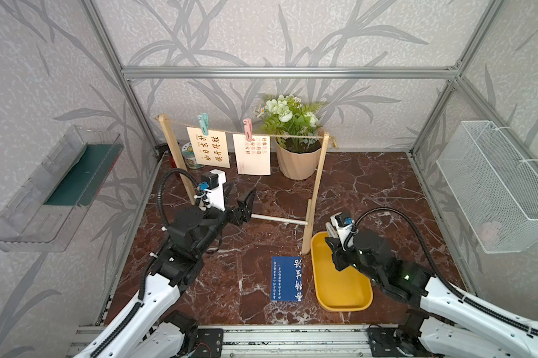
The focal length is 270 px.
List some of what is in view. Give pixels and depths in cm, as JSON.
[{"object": "pink clothespin", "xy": [247, 124], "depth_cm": 63.2}, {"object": "yellow postcard black text", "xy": [211, 149], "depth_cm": 73.7}, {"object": "blue postcard white text", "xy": [286, 272], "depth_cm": 87.9}, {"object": "green clothespin", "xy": [204, 121], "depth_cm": 65.2}, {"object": "white wire basket", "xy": [516, 208], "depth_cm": 61.6}]
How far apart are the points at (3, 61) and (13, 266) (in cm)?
44.3
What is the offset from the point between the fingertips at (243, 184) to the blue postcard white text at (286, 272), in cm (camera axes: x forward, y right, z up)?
17.5, 12.0, -29.1
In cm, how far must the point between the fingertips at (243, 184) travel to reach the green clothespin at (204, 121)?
18.6
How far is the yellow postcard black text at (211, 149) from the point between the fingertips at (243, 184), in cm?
13.7
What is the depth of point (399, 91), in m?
1.05
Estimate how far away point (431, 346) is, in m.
0.61
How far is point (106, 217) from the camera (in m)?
0.91
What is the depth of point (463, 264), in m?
0.94
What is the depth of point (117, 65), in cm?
92.4
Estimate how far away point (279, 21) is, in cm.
85.3
